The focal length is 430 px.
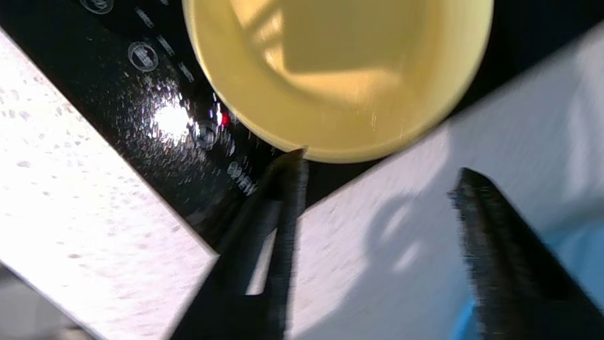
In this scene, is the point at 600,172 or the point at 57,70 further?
the point at 600,172

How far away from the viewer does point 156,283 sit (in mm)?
272

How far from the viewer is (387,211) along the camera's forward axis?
0.905 feet

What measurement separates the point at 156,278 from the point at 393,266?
15.5 centimetres

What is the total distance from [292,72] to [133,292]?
0.552ft

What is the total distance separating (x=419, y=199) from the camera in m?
0.28

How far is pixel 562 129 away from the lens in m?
0.27

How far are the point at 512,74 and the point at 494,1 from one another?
4.5 centimetres

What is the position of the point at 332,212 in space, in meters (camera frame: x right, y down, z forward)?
(0.020, 0.027, 0.270)

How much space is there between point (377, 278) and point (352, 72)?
0.483 ft

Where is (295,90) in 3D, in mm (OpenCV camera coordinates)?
(-3, -41, 226)

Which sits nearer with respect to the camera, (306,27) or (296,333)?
(306,27)

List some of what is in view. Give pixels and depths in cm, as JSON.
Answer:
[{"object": "yellow-green bowl", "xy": [336, 46], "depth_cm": 22.1}]

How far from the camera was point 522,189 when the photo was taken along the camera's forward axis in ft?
0.93

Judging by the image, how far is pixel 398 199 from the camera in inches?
10.76

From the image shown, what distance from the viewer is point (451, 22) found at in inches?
7.58

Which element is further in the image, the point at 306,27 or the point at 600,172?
the point at 600,172

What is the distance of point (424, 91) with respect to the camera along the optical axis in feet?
0.67
